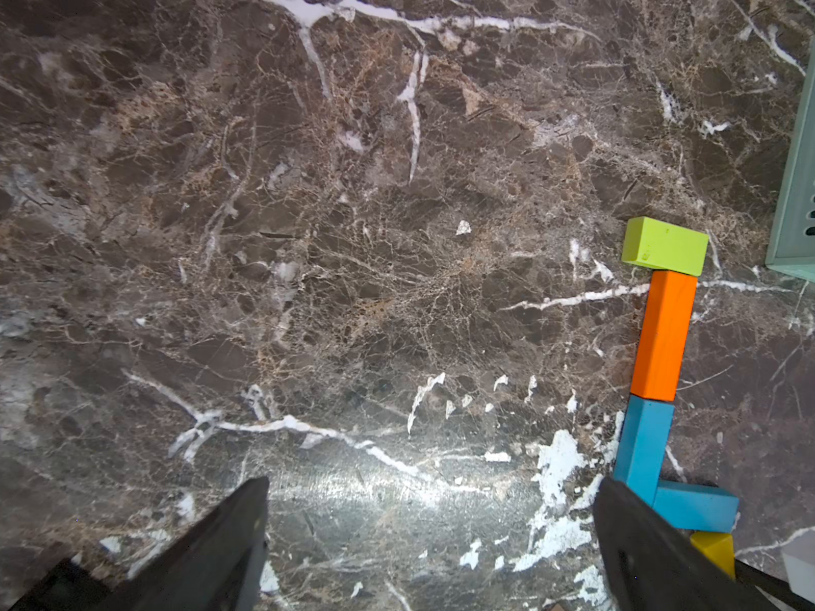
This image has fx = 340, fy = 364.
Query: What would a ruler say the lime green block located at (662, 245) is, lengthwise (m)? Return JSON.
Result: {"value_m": 0.063}
